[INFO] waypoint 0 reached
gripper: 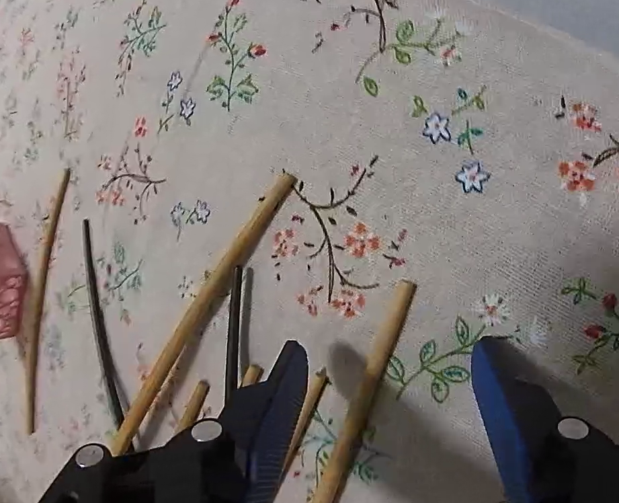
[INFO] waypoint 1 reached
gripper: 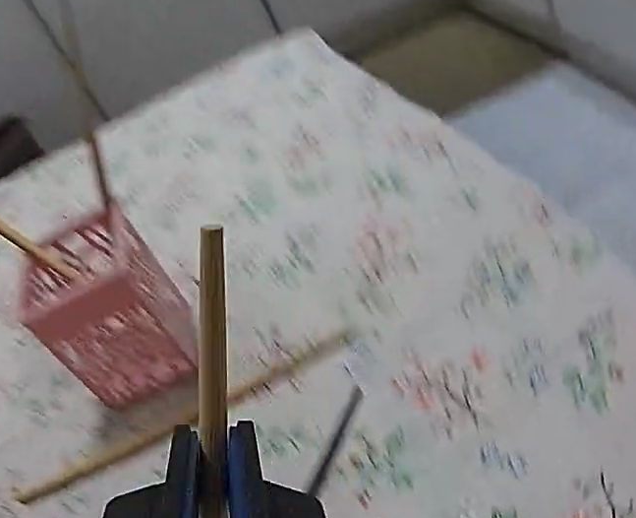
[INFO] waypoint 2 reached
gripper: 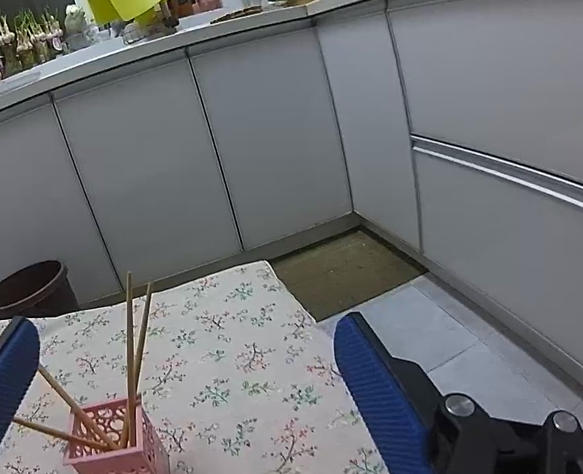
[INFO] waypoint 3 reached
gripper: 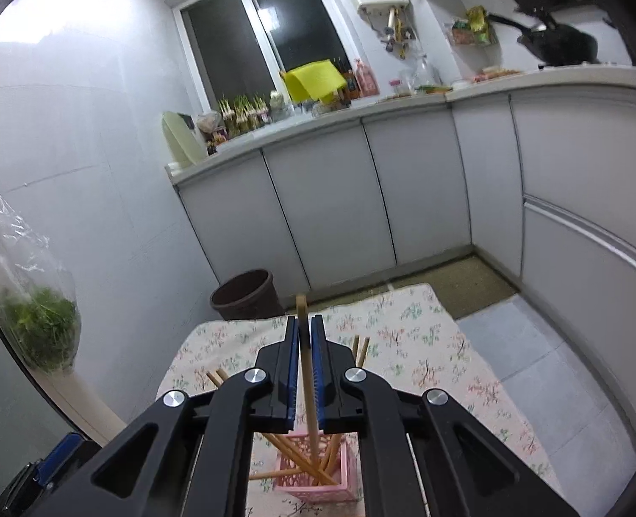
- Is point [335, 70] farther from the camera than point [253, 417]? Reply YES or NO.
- YES.
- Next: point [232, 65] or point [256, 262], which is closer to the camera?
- Point [256, 262].
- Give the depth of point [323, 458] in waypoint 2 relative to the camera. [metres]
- 0.368 m.
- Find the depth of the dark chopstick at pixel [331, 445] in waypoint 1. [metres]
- 0.291 m.
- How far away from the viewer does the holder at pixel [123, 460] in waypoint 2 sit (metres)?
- 0.297 m.
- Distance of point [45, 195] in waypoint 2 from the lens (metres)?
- 1.005 m.
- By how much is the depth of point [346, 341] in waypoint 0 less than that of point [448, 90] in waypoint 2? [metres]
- 0.622 m.
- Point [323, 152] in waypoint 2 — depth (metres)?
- 1.276 m.
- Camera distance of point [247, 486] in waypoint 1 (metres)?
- 0.095 m.
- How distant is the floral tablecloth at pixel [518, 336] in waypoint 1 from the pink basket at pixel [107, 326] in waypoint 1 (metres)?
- 0.218 m.
